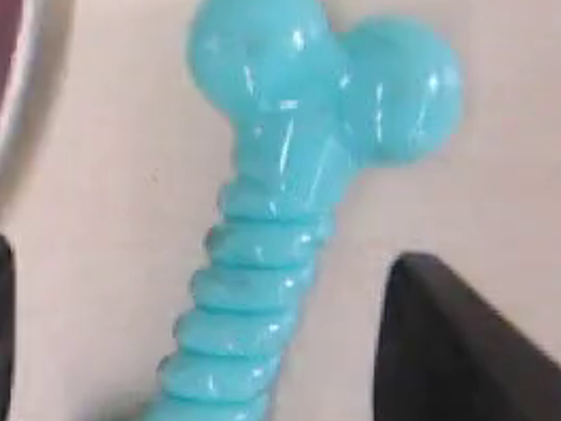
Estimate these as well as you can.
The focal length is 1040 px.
**Question:** distance camera the turquoise bone located at (x=247, y=305)
No need to be exact.
**Answer:** 9 inches.

**Question:** Checking: how far is the surface at (x=532, y=26) from my camera right now? No need to be exact.
**Answer:** 10 inches.

**Question:** Report the depth value at the surface at (x=219, y=296). No need to be exact.
**Answer:** 9 inches.

**Question:** Where along the depth axis is the surface at (x=362, y=156), counting from the camera? No need to be exact.
**Answer:** 9 inches.

**Question:** Say the depth of the surface at (x=351, y=69). No need to be exact.
**Answer:** 9 inches.

**Question:** If I drew a straight line from the surface at (x=9, y=113) to the turquoise bone located at (x=247, y=305), how long would it be? No need to be exact.
**Answer:** 3 inches.

**Question:** From this vantage point, how far off is the surface at (x=326, y=281)? No need to be exact.
**Answer:** 10 inches.

